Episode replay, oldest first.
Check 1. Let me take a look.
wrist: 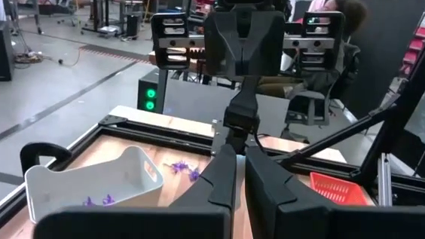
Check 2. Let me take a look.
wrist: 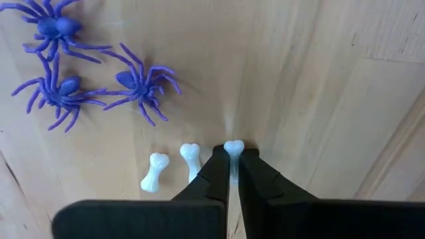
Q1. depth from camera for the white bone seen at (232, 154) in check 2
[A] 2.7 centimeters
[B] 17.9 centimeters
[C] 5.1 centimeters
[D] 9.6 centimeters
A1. D

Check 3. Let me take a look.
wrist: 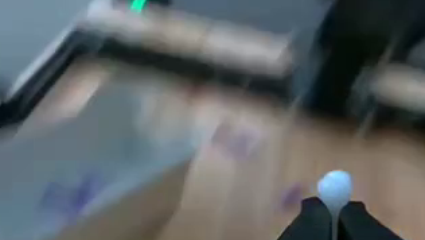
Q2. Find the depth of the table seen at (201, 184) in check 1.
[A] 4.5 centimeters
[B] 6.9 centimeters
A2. B

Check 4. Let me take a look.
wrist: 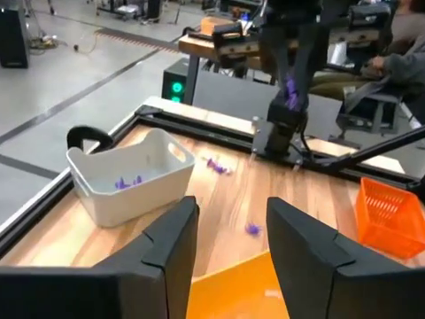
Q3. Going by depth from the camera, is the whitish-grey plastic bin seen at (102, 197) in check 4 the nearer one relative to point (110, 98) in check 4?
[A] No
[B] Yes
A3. B

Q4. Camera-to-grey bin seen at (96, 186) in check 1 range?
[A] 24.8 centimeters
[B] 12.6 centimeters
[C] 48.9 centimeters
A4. C

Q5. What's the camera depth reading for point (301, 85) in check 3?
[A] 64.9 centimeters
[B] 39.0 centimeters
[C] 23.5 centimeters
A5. A

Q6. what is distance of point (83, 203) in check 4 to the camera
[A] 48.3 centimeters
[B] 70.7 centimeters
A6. A

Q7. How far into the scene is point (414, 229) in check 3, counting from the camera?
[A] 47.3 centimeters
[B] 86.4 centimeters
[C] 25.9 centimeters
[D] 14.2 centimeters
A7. A

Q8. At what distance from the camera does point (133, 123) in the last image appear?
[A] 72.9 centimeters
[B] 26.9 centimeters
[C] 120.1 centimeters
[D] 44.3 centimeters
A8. A

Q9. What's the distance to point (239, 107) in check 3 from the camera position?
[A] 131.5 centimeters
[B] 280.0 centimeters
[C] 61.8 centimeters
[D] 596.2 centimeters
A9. C

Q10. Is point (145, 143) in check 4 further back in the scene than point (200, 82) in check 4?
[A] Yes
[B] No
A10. B

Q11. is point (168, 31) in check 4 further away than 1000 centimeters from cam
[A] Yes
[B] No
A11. B

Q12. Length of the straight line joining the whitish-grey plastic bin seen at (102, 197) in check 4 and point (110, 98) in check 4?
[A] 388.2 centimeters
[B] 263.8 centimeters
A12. B

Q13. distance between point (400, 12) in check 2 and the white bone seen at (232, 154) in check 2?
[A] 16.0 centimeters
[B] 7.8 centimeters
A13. B

